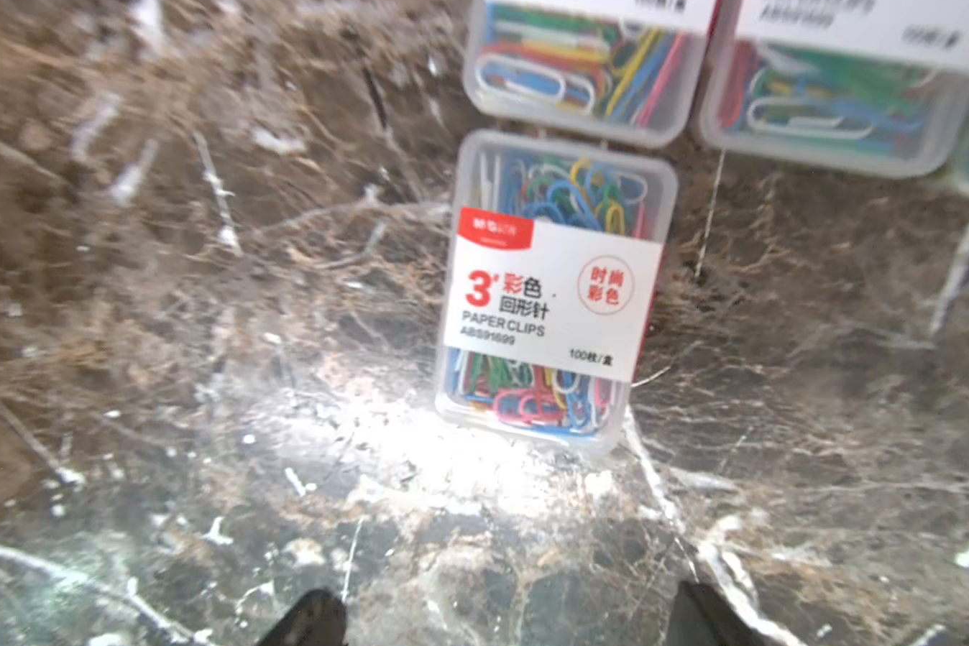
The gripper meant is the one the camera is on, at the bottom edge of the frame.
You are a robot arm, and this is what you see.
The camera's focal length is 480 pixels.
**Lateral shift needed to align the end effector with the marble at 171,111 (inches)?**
4.0 inches to the left.

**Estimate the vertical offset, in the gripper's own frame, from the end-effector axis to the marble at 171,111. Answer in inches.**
3.2 inches up.

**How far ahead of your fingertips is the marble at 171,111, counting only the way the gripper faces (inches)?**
3.6 inches.

